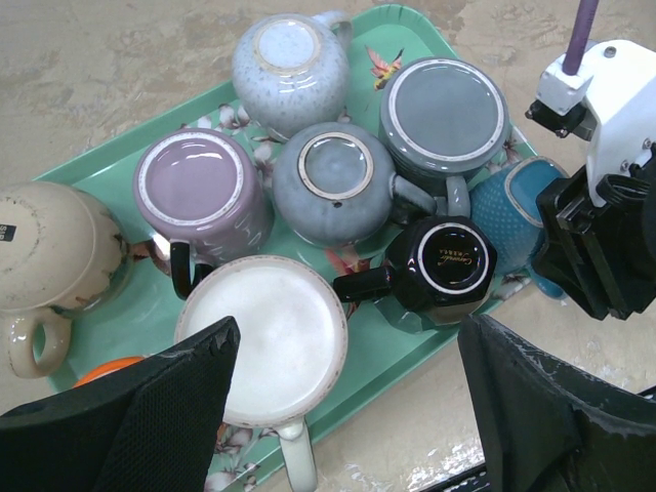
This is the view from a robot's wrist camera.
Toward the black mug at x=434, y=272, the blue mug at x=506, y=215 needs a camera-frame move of 0.056 m left, 0.038 m down and 0.035 m back.
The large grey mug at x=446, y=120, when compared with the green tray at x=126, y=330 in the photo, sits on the right.
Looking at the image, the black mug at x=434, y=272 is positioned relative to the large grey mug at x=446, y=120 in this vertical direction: down.
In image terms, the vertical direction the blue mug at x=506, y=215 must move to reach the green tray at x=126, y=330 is down.
